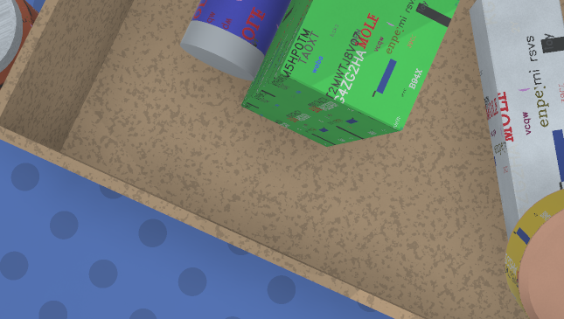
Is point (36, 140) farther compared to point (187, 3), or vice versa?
point (187, 3)

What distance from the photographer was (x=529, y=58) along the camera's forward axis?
0.52 metres

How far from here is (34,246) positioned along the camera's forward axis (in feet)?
1.79

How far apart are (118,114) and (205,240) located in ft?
0.31

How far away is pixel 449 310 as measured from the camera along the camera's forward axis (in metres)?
0.54

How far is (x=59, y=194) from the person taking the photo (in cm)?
55.0

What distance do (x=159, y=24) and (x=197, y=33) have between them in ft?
0.19

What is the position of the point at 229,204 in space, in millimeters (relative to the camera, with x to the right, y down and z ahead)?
(-32, 28, 545)

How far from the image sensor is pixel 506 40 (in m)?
0.52

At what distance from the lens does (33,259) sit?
546 mm

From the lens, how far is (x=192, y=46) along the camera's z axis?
0.51m

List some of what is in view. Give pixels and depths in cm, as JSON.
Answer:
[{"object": "box", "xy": [529, 96], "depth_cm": 51.2}]

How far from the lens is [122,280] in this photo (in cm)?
54.4

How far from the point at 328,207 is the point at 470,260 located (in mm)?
93

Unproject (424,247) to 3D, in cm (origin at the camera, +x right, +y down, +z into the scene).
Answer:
(8.8, 5.4, 54.0)

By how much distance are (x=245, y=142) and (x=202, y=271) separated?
3.31 inches
